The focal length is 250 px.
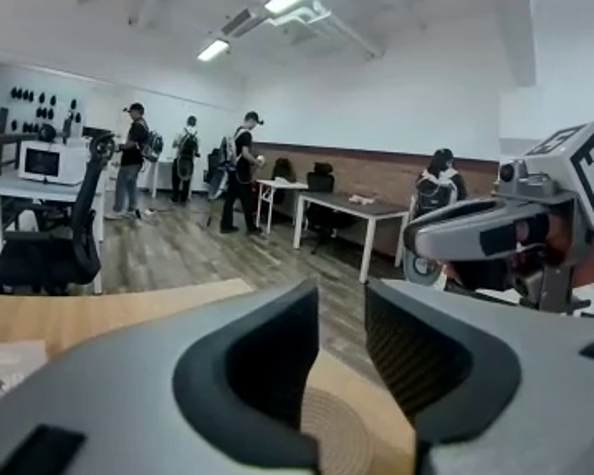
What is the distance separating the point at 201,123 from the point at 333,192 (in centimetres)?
360.0

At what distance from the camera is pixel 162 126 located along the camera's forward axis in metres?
4.771

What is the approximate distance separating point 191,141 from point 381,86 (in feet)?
10.788

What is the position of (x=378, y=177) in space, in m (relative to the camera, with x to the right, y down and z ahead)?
(1.061, -0.756, 3.094)

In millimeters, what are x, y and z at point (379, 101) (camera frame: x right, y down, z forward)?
(1065, -1749, 2792)

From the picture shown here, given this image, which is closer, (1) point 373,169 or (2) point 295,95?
(1) point 373,169

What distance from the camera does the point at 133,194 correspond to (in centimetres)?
344.9

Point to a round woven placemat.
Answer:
(333,446)

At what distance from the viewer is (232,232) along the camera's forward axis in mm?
3659

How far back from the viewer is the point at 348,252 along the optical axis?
3.350m

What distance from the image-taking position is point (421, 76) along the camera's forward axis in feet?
7.451

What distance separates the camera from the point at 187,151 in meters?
4.110

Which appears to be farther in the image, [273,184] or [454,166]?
[273,184]

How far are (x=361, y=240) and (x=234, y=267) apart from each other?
1.758 metres

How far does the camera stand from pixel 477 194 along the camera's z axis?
2.123 m

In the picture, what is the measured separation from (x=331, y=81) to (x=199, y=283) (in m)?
3.323

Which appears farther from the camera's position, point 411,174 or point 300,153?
point 300,153

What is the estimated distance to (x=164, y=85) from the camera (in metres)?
4.408
